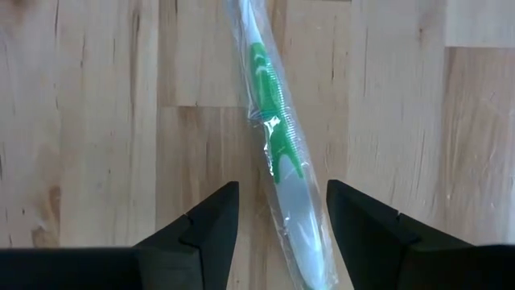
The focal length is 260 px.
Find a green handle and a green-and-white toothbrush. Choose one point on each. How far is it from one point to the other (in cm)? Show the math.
Green handle: pixel (267, 89), depth ≈ 11.2 cm
Green-and-white toothbrush: pixel (294, 184), depth ≈ 11.4 cm
Gap in the image plane ≈ 4.3 cm
Depth gap = 11.4 − 11.2 = 0.2 cm
Total distance = √(gap in the image plane² + depth gap²) = √(4.3² + 0.2²) = 4.3 cm
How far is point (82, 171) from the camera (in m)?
0.117
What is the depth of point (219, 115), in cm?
11.8
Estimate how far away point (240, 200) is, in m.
0.119
